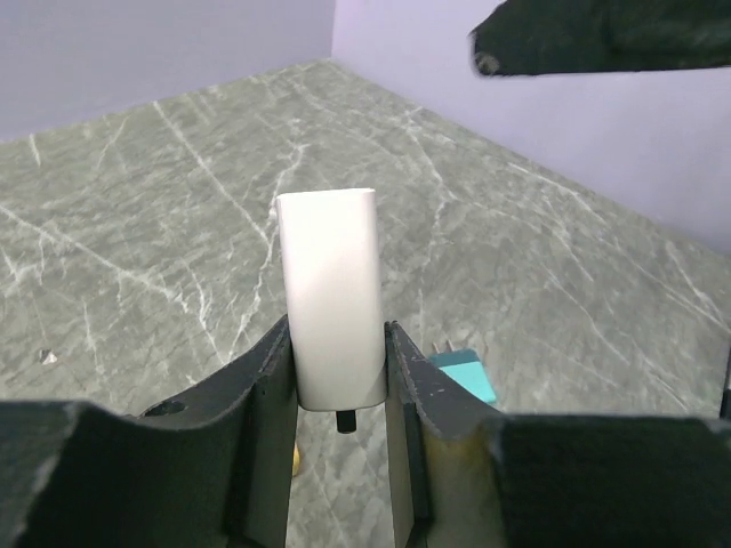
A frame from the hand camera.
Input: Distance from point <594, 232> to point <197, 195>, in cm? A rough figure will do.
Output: 46 cm
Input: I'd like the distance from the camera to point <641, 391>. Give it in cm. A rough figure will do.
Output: 38 cm
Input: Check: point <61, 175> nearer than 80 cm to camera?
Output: yes
